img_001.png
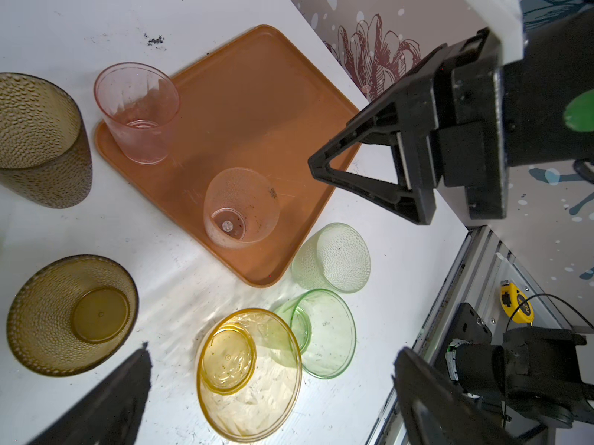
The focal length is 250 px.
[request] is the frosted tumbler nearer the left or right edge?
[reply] Left.
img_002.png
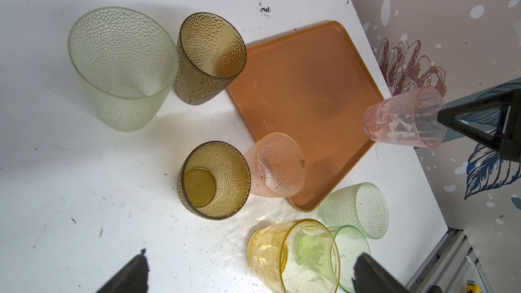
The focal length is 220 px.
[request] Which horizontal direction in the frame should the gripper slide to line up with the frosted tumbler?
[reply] Right.
